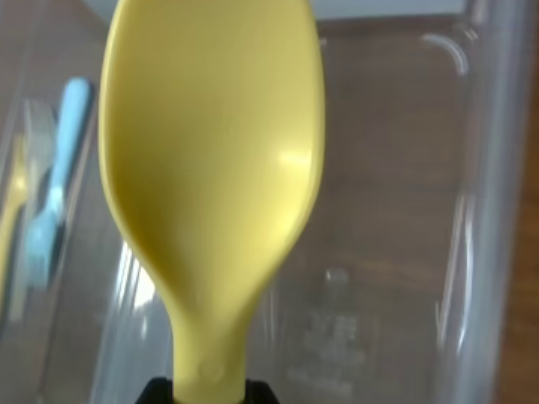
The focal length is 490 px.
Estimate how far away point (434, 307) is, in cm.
24.5
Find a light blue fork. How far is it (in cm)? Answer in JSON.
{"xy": [44, 228], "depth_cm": 35.0}
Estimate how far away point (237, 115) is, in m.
0.10
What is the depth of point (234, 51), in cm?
9.7
